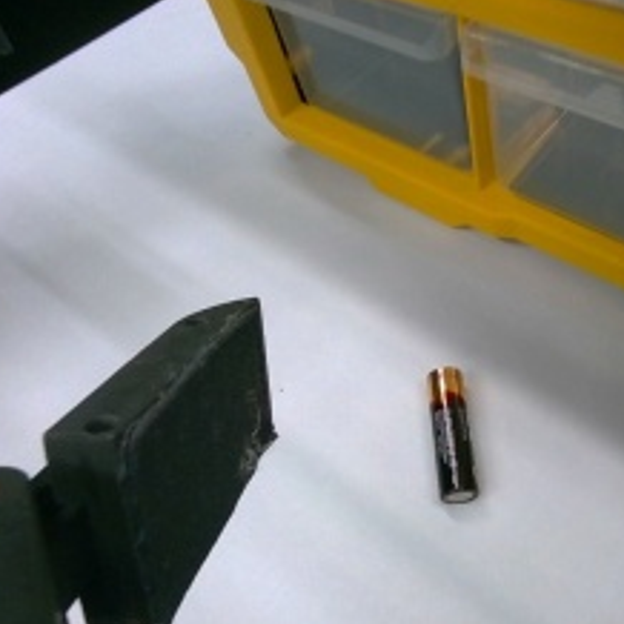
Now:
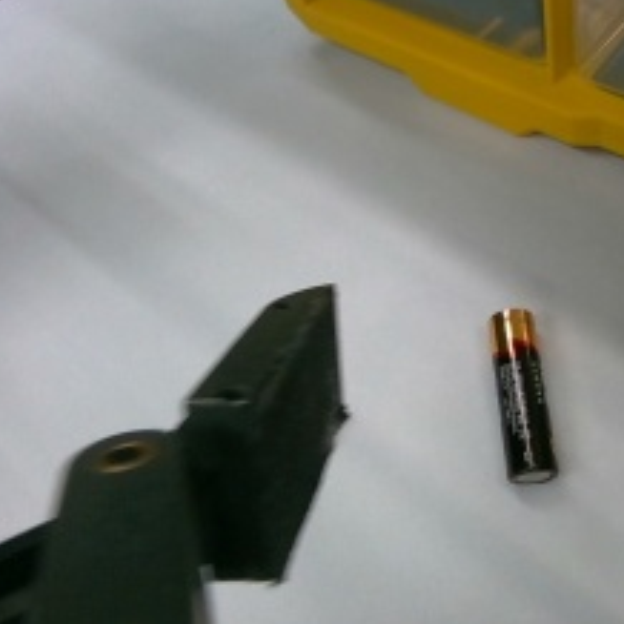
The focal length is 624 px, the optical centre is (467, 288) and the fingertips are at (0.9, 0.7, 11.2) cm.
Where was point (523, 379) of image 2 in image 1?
[452, 422]
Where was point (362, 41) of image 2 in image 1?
[328, 149]
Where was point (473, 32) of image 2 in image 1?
[417, 147]
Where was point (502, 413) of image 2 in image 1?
[436, 447]
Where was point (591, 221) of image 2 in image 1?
[509, 299]
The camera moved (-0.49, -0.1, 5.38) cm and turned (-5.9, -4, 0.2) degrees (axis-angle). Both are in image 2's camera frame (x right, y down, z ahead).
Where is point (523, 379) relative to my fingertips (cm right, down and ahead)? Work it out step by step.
Match in image 1: (452, 422)
Lens distortion: small
Without the rotation = (452, 422) rotated by (5.9, 4, -0.2) degrees = (496, 356)
Parallax in x = 496 - 523 = -27 px
Pixels from centre = 496 - 467 = 29 px
Depth = (focal length × move right - pixels from centre × move ahead) / parallax = (624 × (-0.49) - 29 × 5.38) / (-27) = (-305.76 - 156.02) / (-27) = -461.78 / (-27) = 17.1 cm
Right of the camera = (x - centre x) × depth / focal length = (523 - 467) × 17.1 / 624 = 1.5 cm
Down from the camera = (y - centre y) × depth / focal length = (379 - 288) × 17.1 / 624 = 2.5 cm
From the fingertips = (right, down, depth) - fingertips = (1.5, 2.5, 17.1) - (0.9, 0.7, 11.2) = (0.6, 1.8, 5.9) cm
Between the fingers? no
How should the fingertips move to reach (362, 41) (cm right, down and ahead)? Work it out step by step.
Match in image 1: (328, 149)
Lens distortion: small
Without the rotation = (328, 149) rotated by (5.9, 4, -0.2) degrees = (369, 82)
Parallax in y = 82 - 41 = 41 px
Pixels from centre = 82 - 288 = -206 px
Depth = (focal length × move down - pixels from centre × move ahead) / parallax = (624 × (-0.1) - (-206) × 5.38) / 41 = (-62.4 - (-1108.28)) / 41 = 1045.88 / 41 = 25.5 cm
Right of the camera = (x - centre x) × depth / focal length = (362 - 467) × 25.5 / 624 = -4.3 cm
Down from the camera = (y - centre y) × depth / focal length = (41 - 288) × 25.5 / 624 = -10.1 cm
From the fingertips = (right, down, depth) - fingertips = (-4.3, -10.1, 25.5) - (0.9, 0.7, 11.2) = (-5.2, -10.8, 14.3) cm
Between the fingers? no
